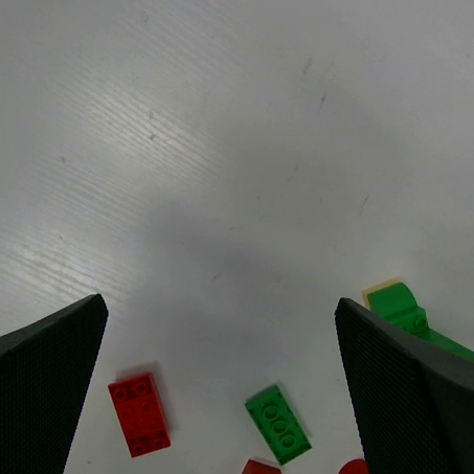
the red brick at (140, 414) real width = 3.3 cm
estimated width of the green brick at (278, 424) = 3.1 cm
est. distance the red brick at (140, 414) to the green brick at (278, 424) = 11.4 cm
the green brick at (278, 424) z distance from camera = 34.0 cm
